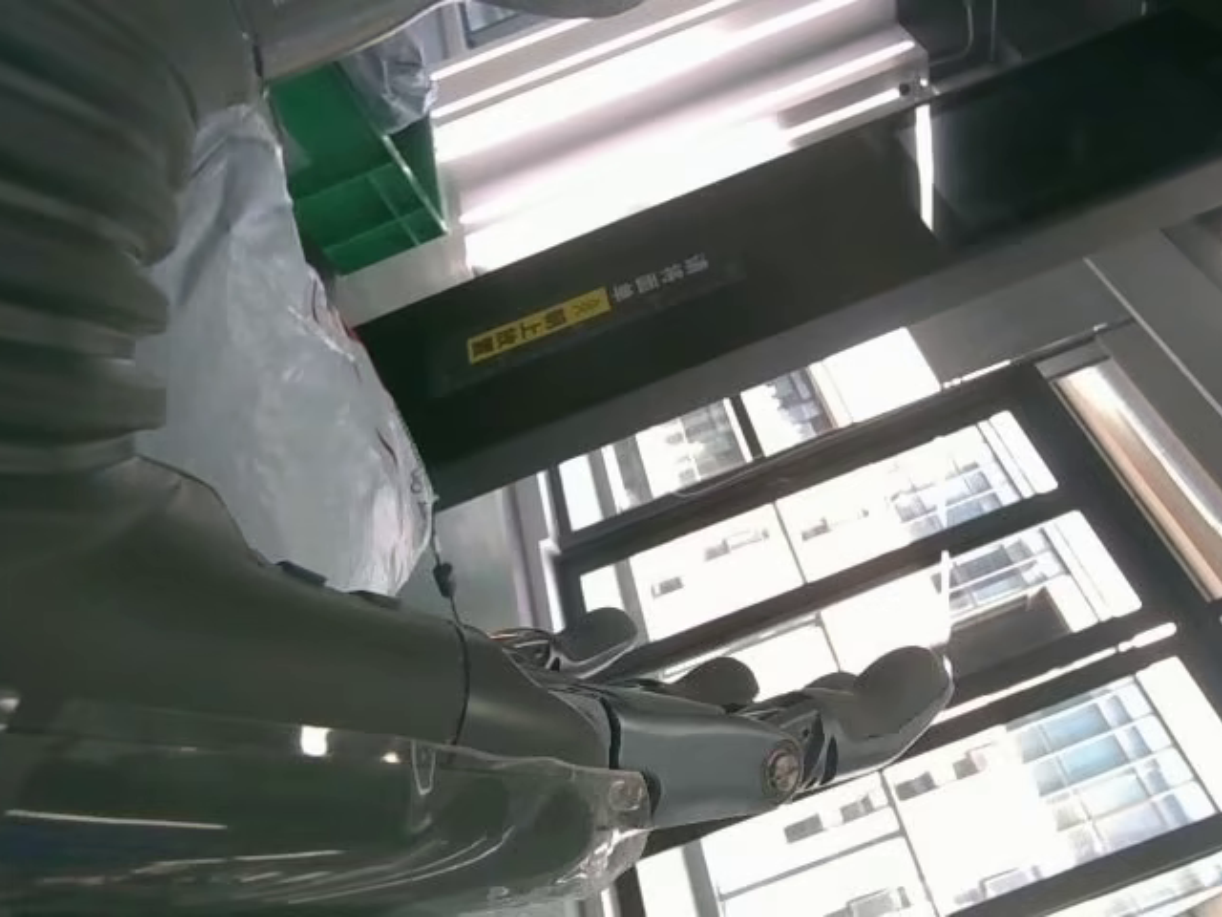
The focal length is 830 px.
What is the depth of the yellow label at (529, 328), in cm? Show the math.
Physical span: about 8.6 cm
Edge pixels: (468, 353), (608, 297)
Span in pixels = sqrt((608 - 468)^2 + (353 - 297)^2) = 151 px
Distance from the camera = focal length * physical span / span in pixels = 830 * 8.6 / 151 = 47.3 cm
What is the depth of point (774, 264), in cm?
45.1
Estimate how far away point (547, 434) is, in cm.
43.2
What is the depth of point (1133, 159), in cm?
43.2
